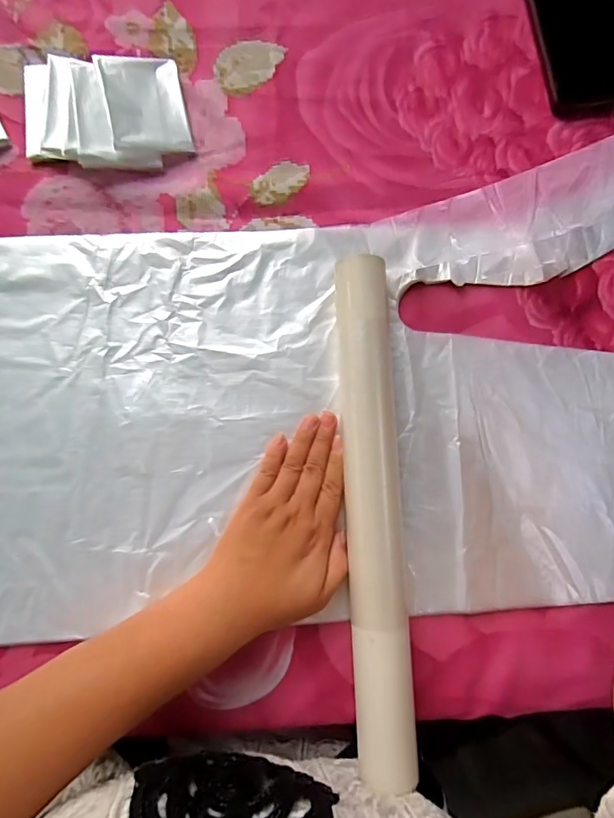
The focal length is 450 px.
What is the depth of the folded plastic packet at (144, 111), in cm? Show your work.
Opposite edges: (92, 57), (195, 151)
True span ≈ 11.3 cm
Span in pixels = √((195 − 92)² + (151 − 57)²) = 139 px
Distance = focal length × true span / span in pixels = 450 × 11.3 / 139 = 36.6 cm
